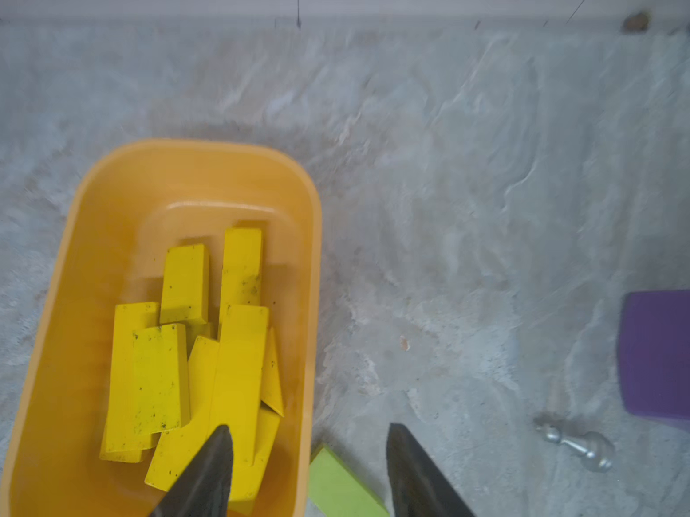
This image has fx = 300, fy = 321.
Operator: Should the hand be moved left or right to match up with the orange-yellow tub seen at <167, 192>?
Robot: left
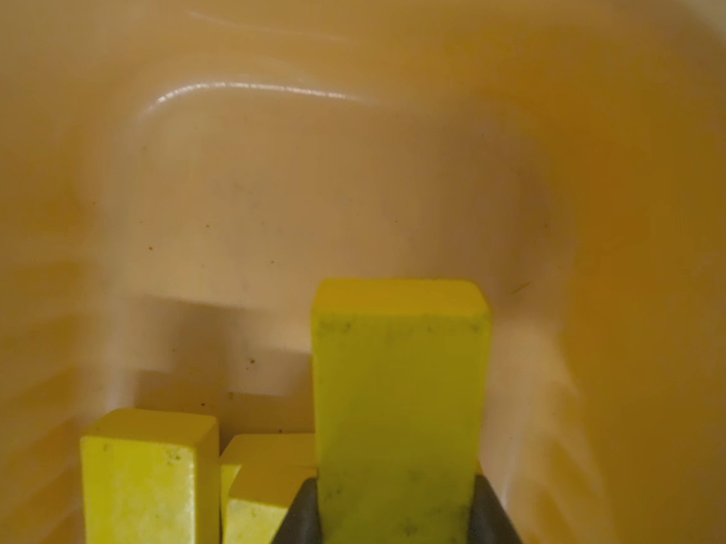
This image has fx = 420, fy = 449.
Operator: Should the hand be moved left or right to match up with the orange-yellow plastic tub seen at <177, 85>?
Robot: left
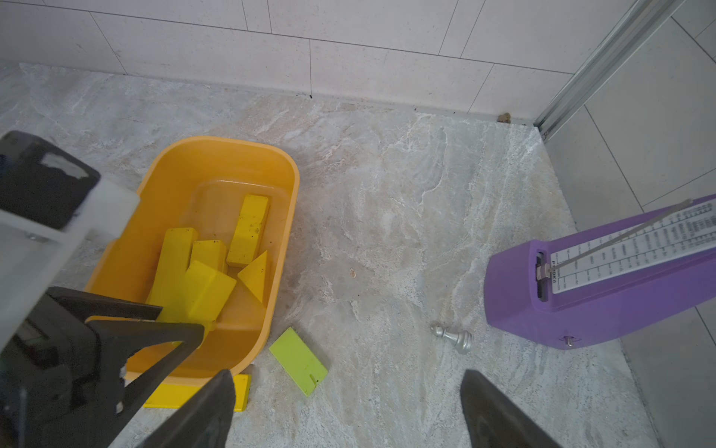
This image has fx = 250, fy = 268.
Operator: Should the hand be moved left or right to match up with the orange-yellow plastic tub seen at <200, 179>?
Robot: left
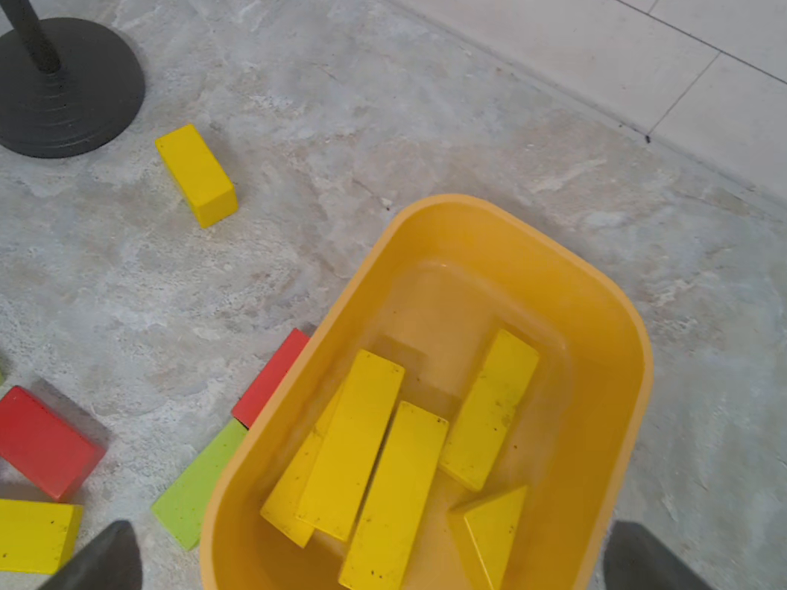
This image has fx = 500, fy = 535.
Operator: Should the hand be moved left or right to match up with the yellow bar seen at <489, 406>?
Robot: right
